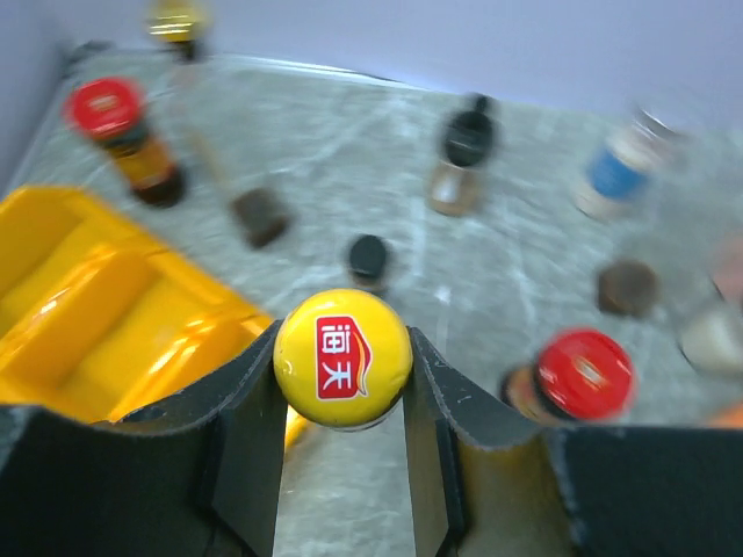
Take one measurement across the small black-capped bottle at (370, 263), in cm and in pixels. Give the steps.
Physical span ≈ 3.4 cm
Edge pixels: (347, 260), (387, 266)
Span in the image = sqrt((387 - 347)^2 + (266 - 260)^2) = 40 px
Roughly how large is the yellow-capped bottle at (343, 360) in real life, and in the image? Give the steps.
Physical span ≈ 3.3 cm
Edge pixels: (343, 289), (343, 428)
Span in the image = 428 - 289 = 139 px
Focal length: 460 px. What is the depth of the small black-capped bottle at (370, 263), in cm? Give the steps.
Depth = focal length * physical span / span in the image = 460 * 3.4 / 40 = 39.1 cm
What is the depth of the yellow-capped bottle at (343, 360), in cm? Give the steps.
Depth = focal length * physical span / span in the image = 460 * 3.3 / 139 = 10.9 cm
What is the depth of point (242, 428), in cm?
7.9
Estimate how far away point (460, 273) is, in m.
0.50
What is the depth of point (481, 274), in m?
0.50
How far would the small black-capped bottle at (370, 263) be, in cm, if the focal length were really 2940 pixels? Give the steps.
Depth = focal length * physical span / span in the image = 2940 * 3.4 / 40 = 249.9 cm
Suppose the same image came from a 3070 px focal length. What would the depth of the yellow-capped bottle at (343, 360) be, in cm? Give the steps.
Depth = focal length * physical span / span in the image = 3070 * 3.3 / 139 = 72.9 cm
